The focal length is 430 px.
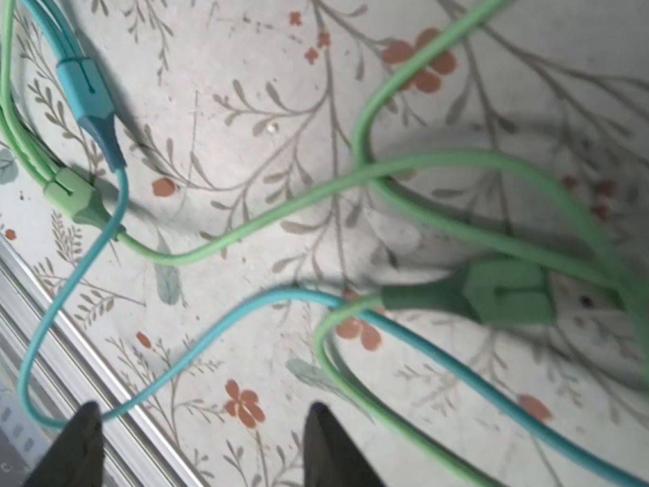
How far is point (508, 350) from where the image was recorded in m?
0.14

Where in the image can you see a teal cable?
[43, 326]

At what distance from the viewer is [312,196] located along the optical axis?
136 mm

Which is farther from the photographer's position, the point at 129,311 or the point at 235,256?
the point at 129,311

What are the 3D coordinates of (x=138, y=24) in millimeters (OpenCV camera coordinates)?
(-62, -69, 129)

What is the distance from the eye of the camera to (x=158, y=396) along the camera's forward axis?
0.636 feet

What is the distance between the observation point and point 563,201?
0.12 meters

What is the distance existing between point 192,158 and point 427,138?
0.07m

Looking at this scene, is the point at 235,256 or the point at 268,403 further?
the point at 268,403

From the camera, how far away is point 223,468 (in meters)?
0.20

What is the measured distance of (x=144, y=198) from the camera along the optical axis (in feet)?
0.51

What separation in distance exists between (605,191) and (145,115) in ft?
0.43

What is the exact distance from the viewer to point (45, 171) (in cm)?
15.7

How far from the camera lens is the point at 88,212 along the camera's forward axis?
151 millimetres

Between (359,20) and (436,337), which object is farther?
(436,337)

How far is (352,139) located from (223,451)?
139 millimetres

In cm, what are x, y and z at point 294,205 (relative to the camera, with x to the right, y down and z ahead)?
(-1.0, -1.2, 13.9)
